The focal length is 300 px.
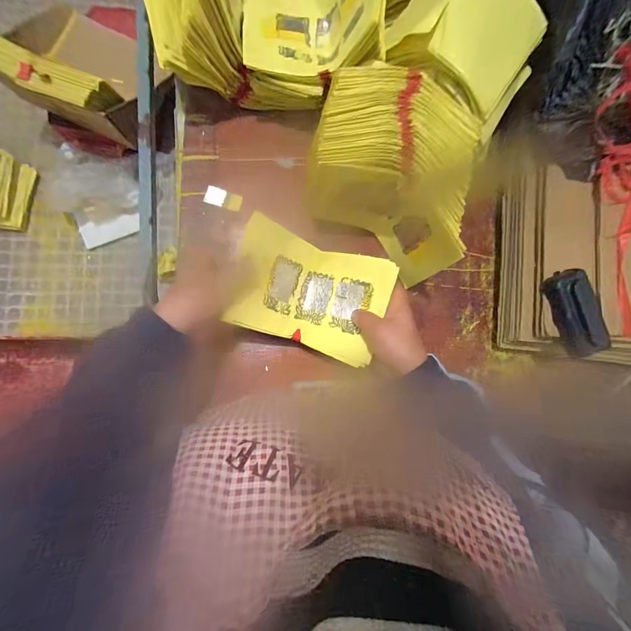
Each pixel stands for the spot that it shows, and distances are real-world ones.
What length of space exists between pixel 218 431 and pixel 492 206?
1.636 ft

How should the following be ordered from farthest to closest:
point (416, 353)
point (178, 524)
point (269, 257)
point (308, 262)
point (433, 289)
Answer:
point (433, 289) → point (308, 262) → point (269, 257) → point (416, 353) → point (178, 524)

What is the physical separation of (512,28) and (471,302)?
1.084 feet

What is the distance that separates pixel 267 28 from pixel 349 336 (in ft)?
1.357

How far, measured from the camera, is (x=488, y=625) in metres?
0.129

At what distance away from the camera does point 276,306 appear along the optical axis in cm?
37.4

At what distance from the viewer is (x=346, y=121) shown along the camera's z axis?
1.036 feet

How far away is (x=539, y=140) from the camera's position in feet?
1.252

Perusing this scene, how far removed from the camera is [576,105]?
364 mm

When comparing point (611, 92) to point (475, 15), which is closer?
point (475, 15)

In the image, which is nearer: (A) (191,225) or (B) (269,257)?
(B) (269,257)

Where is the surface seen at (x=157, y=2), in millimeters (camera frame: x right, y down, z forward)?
(-186, -367, 351)

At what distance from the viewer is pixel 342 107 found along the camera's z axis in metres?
0.316

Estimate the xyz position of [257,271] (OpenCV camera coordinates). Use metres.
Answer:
(-0.068, -0.051, 0.351)

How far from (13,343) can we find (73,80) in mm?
679

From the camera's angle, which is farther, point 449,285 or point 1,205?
point 1,205

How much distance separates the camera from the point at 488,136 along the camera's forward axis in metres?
0.397

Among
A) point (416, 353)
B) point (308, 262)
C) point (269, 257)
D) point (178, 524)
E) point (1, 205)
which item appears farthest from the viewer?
point (1, 205)

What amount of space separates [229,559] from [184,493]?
0.041 meters

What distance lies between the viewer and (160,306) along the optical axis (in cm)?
27.6

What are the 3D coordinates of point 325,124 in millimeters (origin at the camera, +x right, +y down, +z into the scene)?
(11, -200, 312)

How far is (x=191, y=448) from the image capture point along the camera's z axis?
195 mm

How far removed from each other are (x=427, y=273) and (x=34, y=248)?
0.796 meters
